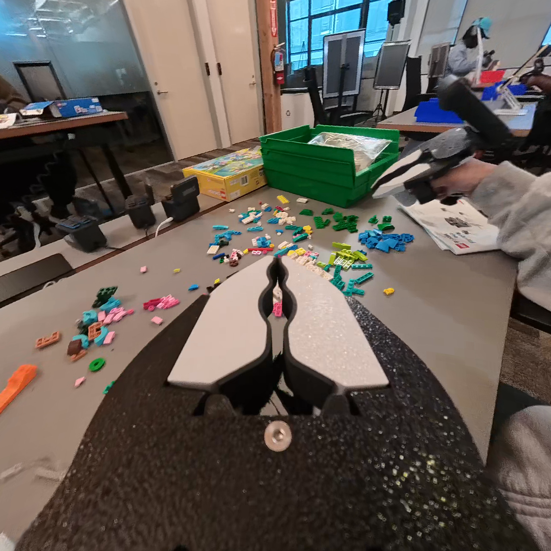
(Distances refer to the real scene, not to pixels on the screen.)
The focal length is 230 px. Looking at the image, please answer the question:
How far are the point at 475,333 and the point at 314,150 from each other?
1.449ft

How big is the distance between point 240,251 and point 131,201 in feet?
0.983

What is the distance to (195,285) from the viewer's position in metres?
0.362

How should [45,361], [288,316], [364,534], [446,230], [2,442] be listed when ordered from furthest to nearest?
[446,230] > [45,361] > [2,442] > [288,316] > [364,534]

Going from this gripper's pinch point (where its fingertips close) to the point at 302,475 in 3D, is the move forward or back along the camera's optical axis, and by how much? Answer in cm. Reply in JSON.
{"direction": "back", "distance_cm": 10.0}

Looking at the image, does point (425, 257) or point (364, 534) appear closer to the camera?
point (364, 534)

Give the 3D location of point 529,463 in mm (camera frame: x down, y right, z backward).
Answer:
(172, 232, -211)

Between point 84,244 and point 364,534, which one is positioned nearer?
point 364,534

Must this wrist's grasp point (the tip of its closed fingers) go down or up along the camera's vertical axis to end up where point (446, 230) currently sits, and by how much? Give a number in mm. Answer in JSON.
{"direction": "up", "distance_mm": 76}

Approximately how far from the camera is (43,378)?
0.864 ft

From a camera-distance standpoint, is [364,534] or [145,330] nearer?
[364,534]

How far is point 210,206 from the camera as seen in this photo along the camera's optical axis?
1.988ft

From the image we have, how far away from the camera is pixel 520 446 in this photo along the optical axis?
0.225 metres

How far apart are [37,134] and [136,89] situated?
2736 mm

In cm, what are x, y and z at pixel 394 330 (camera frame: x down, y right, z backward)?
(6.7, 14.5, -28.2)

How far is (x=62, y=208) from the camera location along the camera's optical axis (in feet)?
5.406

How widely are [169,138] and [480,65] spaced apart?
12.761 feet

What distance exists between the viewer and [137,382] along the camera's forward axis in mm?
64

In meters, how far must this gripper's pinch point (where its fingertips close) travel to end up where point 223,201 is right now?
0.536

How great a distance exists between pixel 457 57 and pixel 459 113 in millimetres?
3731

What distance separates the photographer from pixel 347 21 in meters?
4.376

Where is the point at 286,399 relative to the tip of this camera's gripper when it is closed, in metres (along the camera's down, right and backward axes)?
(0.132, 0.010, -0.086)

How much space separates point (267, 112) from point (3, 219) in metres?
3.254

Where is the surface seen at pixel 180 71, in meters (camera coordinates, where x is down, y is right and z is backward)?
(-3.028, -1.413, -3.423)

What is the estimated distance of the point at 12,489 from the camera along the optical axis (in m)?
0.190

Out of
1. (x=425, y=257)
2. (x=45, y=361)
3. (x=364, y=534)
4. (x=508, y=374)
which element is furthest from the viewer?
(x=508, y=374)

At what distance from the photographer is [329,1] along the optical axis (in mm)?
4385
